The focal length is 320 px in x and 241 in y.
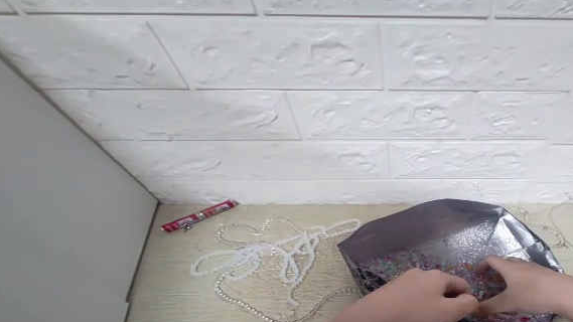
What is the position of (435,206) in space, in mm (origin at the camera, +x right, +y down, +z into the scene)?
(153, 58, 328)

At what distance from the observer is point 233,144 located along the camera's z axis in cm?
46.8

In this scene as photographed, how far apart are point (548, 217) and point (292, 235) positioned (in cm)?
35.8

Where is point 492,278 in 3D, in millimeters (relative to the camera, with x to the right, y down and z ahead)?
(208, 159, 277)

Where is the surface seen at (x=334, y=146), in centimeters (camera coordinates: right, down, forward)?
(5.6, -2.6, 42.6)

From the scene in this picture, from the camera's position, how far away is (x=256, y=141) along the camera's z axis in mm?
452

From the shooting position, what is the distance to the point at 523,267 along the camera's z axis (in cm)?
23.0

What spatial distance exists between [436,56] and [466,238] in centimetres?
25.4

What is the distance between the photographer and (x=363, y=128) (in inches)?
15.60

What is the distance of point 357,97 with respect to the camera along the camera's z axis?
37.6cm

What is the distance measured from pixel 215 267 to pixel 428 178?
30.7 cm

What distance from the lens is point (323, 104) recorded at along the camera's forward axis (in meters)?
0.392

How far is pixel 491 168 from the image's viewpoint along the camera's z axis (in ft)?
1.247

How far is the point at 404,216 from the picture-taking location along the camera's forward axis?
1.085 ft

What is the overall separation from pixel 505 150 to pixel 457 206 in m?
0.124

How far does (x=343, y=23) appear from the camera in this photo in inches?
13.13

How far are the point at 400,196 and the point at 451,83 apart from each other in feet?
0.681

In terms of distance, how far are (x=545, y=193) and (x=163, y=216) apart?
0.553 meters
